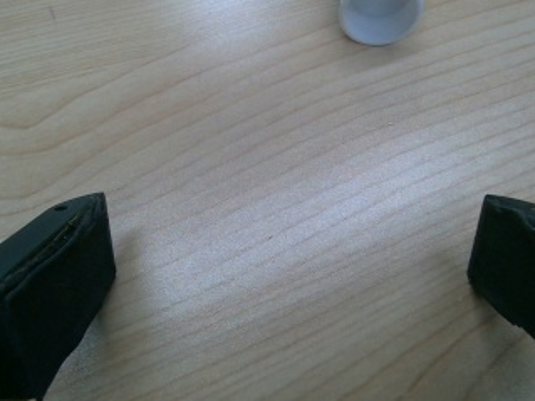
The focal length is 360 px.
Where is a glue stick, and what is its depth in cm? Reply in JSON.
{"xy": [381, 19], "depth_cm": 11.7}
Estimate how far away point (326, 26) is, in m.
0.13
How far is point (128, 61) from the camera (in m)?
0.12
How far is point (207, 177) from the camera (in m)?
0.11
